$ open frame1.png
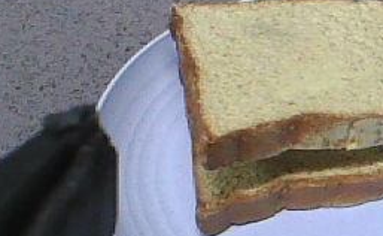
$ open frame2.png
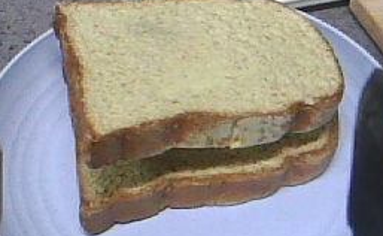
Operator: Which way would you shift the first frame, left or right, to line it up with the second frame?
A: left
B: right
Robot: A
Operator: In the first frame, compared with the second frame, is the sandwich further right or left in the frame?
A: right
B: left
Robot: A
